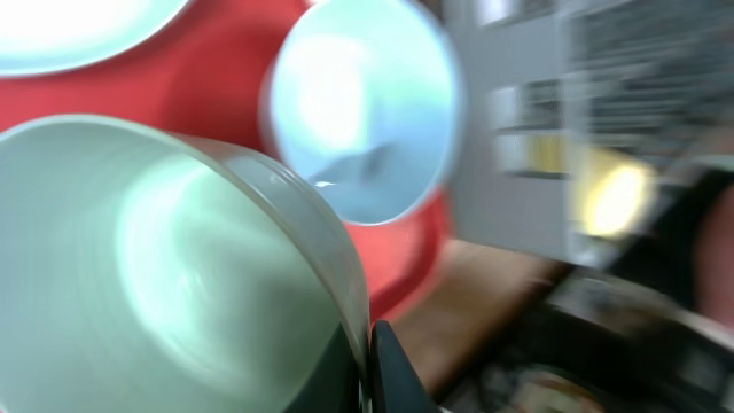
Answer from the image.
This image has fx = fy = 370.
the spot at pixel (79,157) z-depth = 10.0 cm
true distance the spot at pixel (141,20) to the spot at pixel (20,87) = 5.4 cm
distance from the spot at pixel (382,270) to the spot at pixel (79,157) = 20.4 cm
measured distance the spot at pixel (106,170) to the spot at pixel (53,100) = 7.8 cm
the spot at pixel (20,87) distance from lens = 14.7 cm
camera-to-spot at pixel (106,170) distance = 10.8 cm
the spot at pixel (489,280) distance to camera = 35.7 cm
